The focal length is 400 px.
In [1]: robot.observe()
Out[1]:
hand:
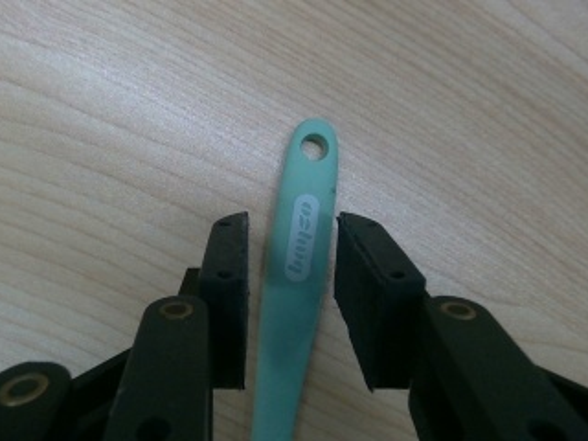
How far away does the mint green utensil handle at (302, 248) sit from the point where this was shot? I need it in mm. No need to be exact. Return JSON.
{"estimate_mm": 96}

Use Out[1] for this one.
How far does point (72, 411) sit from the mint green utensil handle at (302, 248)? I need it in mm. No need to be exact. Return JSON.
{"estimate_mm": 58}

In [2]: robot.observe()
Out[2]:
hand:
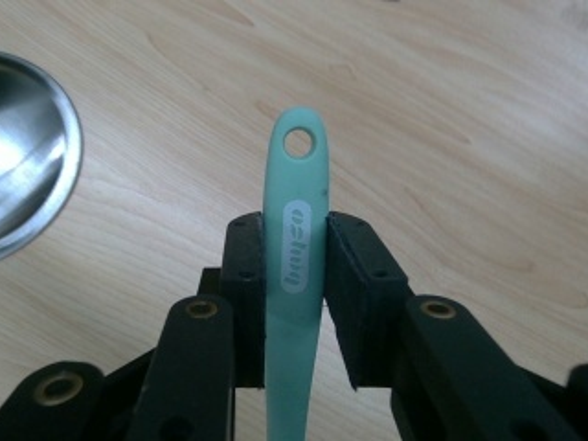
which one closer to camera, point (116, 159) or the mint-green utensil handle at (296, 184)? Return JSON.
{"estimate": "mint-green utensil handle at (296, 184)"}

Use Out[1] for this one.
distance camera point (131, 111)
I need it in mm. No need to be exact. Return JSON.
{"estimate_mm": 115}

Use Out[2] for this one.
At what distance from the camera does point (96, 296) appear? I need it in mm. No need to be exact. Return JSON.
{"estimate_mm": 224}

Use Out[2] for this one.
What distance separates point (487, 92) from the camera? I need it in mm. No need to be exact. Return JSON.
{"estimate_mm": 305}

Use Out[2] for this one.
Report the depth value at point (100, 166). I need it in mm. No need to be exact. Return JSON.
{"estimate_mm": 244}

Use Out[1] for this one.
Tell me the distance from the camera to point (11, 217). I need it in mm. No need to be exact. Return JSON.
{"estimate_mm": 111}

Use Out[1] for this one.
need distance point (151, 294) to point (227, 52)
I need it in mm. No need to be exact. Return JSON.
{"estimate_mm": 76}

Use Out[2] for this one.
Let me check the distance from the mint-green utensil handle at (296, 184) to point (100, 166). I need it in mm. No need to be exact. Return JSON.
{"estimate_mm": 194}

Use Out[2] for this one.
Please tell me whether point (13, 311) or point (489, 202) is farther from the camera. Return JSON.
{"estimate": "point (489, 202)"}

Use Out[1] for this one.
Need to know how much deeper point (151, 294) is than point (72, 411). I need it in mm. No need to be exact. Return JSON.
{"estimate_mm": 62}

